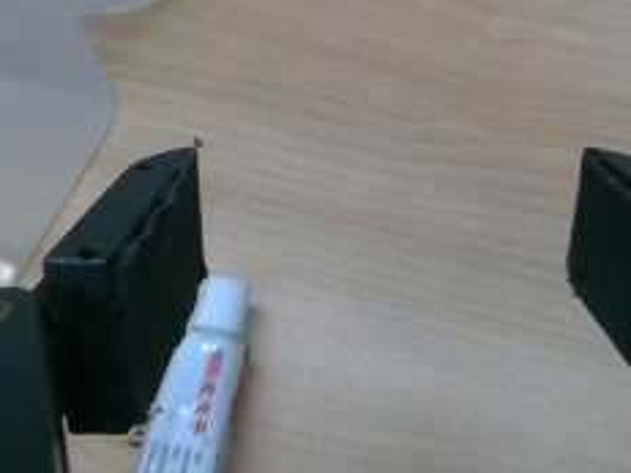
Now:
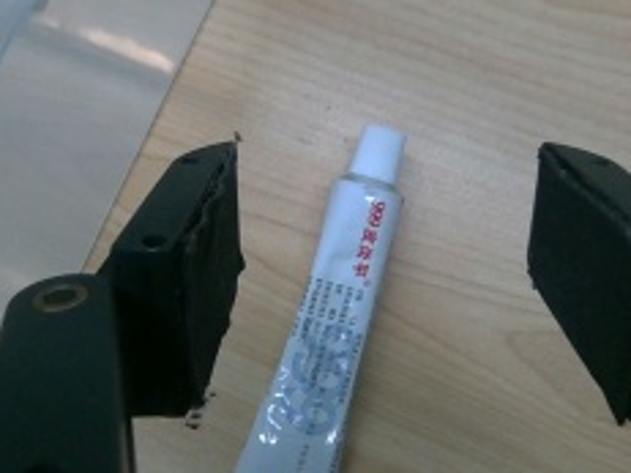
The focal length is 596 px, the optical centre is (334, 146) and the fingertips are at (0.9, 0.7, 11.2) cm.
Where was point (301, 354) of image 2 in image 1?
out of view
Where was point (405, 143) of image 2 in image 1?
[252, 293]
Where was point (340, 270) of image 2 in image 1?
[177, 429]
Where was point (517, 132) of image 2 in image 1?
[369, 277]
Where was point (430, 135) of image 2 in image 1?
[282, 287]
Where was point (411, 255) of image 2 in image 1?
[266, 414]
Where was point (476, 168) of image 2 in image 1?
[330, 316]
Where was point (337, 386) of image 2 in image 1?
out of view
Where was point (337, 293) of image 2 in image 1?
[173, 458]
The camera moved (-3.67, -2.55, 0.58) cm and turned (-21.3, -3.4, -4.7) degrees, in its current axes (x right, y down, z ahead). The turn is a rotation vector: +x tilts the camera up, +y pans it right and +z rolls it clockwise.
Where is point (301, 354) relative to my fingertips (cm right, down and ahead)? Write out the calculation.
In image 1: out of view, so can't triangulate
Depth ~ 16.7 cm
Right of the camera = (x - centre x) * depth / focal length = (301 - 334) * 16.7 / 596 = -0.9 cm
Down from the camera = (y - centre y) * depth / focal length = (354 - 146) * 16.7 / 596 = 5.8 cm
Offset = (right, down, depth) - fingertips = (-0.9, 5.8, 16.7) - (0.9, 0.7, 11.2) = (-1.8, 5.1, 5.5) cm
Between the fingers? no
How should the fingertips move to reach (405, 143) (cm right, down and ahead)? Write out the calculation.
In image 1: (252, 293)
Lens distortion: small
With the camera's turn undone = (252, 293) rotated by (21.3, 3.4, 4.7) degrees = (287, 62)
Shift in x = 287 - 405 = -118 px
Pixels from centre = 287 - 334 = -47 px
Depth = (focal length * move right - pixels from centre * move ahead) / shift = (596 * (-3.67) - (-47) * 0.58) / (-118) = (-2187.32 - (-27.26)) / (-118) = -2160.06 / (-118) = 18.3 cm
Right of the camera = (x - centre x) * depth / focal length = (405 - 334) * 18.3 / 596 = 2.2 cm
Down from the camera = (y - centre y) * depth / focal length = (143 - 146) * 18.3 / 596 = -0.1 cm
Offset = (right, down, depth) - fingertips = (2.2, -0.1, 18.3) - (0.9, 0.7, 11.2) = (1.3, -0.8, 7.1) cm
Between the fingers? no
